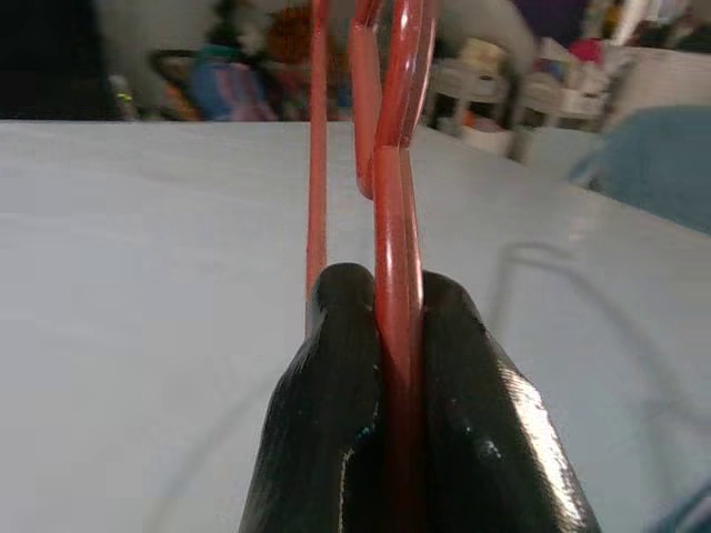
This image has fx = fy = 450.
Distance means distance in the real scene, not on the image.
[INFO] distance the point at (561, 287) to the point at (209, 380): 275 millimeters
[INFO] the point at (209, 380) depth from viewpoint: 236 millimeters
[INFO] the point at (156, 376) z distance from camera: 234 millimeters
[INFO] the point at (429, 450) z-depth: 62 millimeters
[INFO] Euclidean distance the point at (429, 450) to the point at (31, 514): 182 millimeters
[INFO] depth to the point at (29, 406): 209 millimeters
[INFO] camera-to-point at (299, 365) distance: 66 millimeters
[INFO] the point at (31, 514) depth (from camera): 168 millimeters
